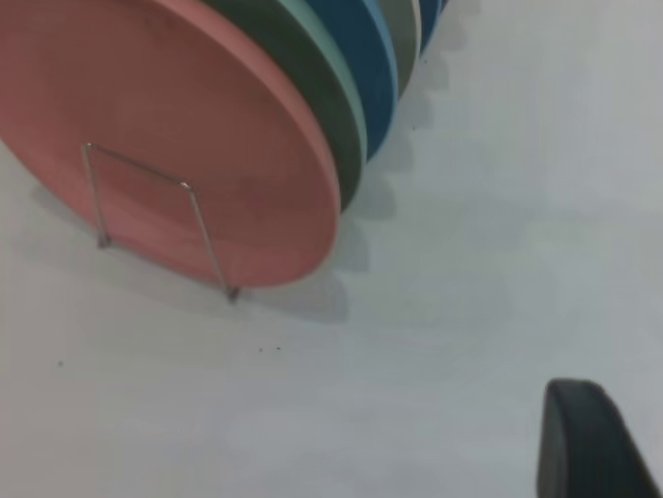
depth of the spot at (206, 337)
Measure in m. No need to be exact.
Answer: That's 0.45 m.
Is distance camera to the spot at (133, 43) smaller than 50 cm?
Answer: yep
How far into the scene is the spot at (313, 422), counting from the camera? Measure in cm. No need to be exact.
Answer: Approximately 43 cm.
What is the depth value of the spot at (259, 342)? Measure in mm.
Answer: Its depth is about 452 mm.
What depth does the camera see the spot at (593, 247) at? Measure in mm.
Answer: About 488 mm from the camera.
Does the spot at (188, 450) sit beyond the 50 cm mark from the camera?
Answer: nope
